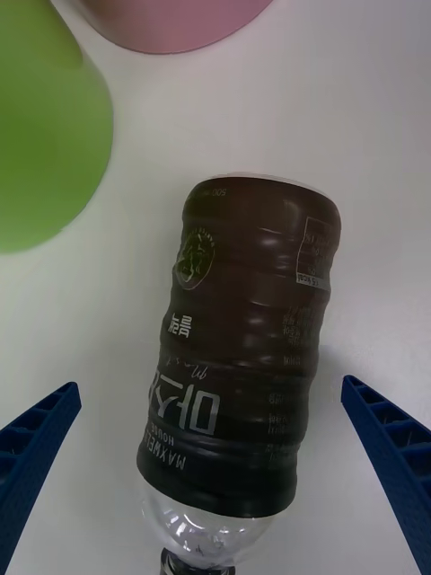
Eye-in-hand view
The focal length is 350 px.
Query: Does the dark brown wrap label measure wider than 1 in across?
Result: Yes
Query: What's the span of the dark brown wrap label along its longest direction, in inches?
Result: 4.6 in
Query: Depth reading at the dark brown wrap label, in inches?
Result: 4.9 in
